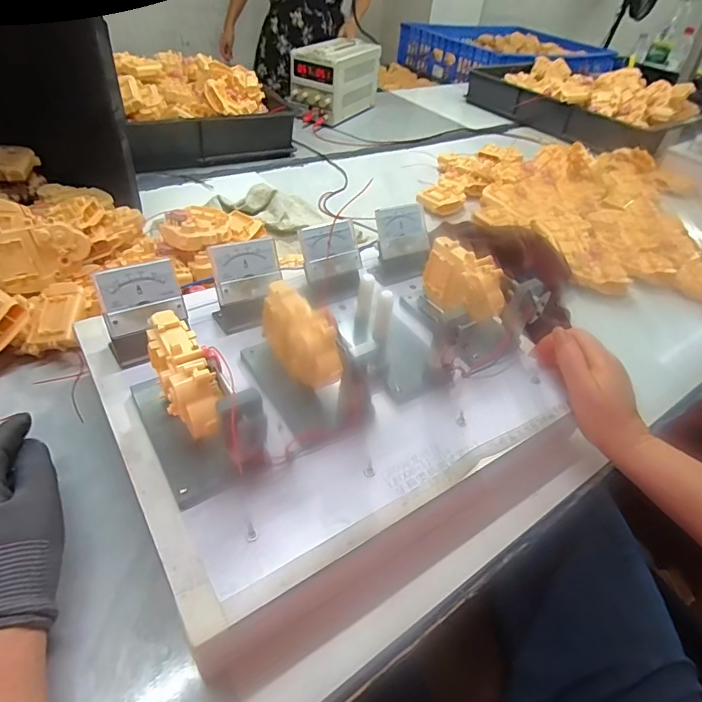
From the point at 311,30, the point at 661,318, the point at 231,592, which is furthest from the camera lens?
the point at 311,30

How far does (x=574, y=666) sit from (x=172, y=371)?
18.79 inches

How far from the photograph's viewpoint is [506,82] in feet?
4.484

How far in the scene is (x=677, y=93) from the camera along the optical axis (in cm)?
123.0

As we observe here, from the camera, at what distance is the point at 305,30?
6.236 feet

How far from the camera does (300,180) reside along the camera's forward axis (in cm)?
93.1

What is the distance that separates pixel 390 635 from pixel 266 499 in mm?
140

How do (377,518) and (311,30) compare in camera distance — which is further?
(311,30)

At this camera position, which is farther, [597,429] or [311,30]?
[311,30]

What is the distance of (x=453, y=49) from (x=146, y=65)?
1531mm

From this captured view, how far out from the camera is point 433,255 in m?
0.472

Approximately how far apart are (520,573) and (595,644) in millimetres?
89

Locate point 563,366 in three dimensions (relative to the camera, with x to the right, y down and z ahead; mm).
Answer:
(197, 14, 423)

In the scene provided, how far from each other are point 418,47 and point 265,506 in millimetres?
2384

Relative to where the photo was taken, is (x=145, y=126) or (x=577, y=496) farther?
(x=145, y=126)

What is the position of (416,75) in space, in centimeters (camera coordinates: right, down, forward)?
(29.6, -123.8, 205.2)

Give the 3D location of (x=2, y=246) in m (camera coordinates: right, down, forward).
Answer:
(-0.368, -0.111, 0.482)

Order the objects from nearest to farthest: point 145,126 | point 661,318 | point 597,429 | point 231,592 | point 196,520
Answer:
1. point 231,592
2. point 196,520
3. point 597,429
4. point 661,318
5. point 145,126

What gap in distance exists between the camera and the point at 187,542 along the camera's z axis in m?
0.292

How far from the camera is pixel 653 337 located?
0.704m

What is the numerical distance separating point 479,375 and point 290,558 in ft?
0.802

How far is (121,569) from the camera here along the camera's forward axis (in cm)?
34.1

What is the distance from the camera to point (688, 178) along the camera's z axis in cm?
106.1
